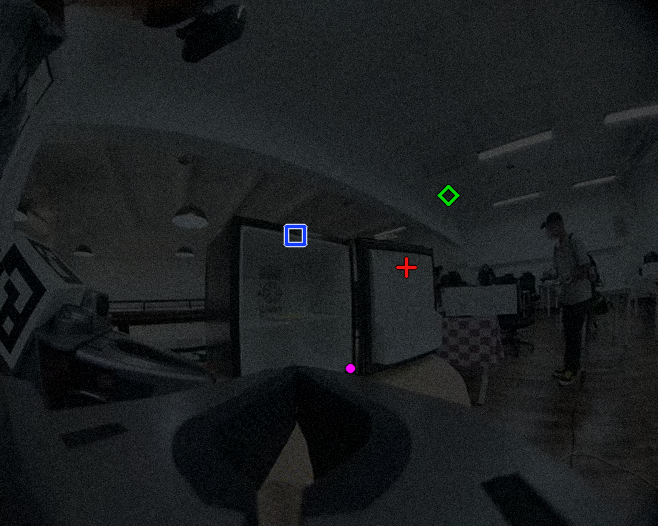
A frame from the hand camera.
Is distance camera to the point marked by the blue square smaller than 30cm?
nope
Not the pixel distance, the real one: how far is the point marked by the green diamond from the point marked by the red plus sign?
approximately 517cm
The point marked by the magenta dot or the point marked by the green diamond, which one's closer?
the point marked by the magenta dot
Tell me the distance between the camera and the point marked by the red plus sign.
approximately 75cm
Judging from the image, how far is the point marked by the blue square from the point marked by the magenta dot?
approximately 47cm
